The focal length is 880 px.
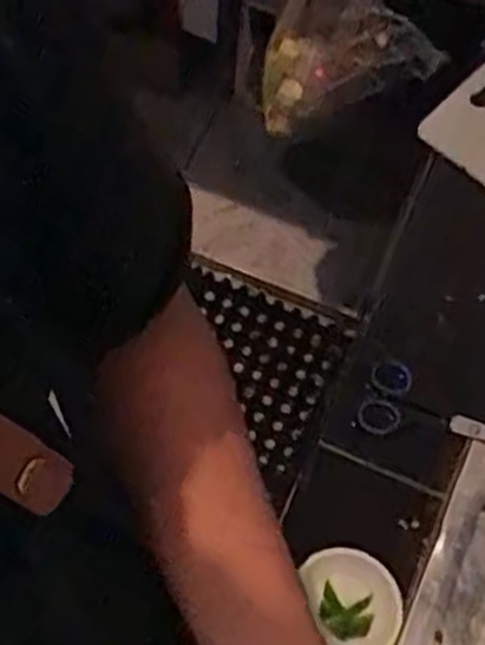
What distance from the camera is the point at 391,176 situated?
3.674ft

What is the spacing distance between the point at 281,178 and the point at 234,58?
0.24 metres

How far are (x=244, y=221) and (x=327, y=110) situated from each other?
563 millimetres

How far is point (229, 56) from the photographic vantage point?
65.06 inches

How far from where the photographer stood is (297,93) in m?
1.02

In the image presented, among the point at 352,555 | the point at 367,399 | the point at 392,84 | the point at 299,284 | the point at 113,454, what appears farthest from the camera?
the point at 299,284

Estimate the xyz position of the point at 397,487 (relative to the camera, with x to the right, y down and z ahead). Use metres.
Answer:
(0.118, 0.127, 0.686)

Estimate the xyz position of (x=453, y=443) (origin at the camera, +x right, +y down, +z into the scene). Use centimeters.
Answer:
(16.3, 9.5, 69.6)

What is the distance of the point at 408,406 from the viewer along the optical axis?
0.71 metres

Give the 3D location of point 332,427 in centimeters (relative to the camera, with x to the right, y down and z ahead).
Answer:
(7.0, 8.4, 70.4)

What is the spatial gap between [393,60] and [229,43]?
743 mm

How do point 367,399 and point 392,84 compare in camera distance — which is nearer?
point 367,399

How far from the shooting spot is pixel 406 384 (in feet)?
2.32

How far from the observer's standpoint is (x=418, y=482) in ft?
2.25

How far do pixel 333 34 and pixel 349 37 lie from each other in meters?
0.02

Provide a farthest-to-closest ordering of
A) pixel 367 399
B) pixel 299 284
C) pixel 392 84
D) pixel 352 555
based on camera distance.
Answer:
pixel 299 284
pixel 392 84
pixel 367 399
pixel 352 555

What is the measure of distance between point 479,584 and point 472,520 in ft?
0.15

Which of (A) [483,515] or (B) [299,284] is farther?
(B) [299,284]

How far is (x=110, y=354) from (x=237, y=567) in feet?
0.42

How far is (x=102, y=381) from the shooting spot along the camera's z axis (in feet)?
1.39

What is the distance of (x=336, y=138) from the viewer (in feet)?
3.71

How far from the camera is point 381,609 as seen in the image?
0.63 meters

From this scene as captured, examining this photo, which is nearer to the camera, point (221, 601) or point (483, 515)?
point (221, 601)
